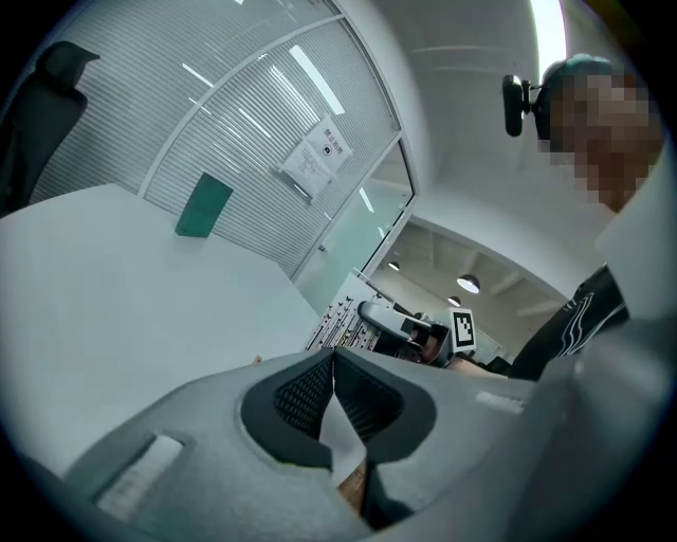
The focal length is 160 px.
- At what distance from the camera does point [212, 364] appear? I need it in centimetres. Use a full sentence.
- Relative to the camera, point [212, 364] sits at a depth of 21.5 centimetres.
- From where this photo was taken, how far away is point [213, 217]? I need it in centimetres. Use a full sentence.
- In this image, the depth of point [213, 217] is roughly 59.2 centimetres.
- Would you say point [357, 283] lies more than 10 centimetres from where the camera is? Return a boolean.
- True
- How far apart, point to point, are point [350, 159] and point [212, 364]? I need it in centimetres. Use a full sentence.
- The Euclidean distance from point [350, 159] to point [212, 364] measures 136.8 centimetres.
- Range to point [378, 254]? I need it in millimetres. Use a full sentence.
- From the lens, point [378, 254] is about 2037 millimetres away.
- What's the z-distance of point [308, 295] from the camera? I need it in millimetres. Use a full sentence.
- From the lens, point [308, 295] is about 2246 millimetres away.
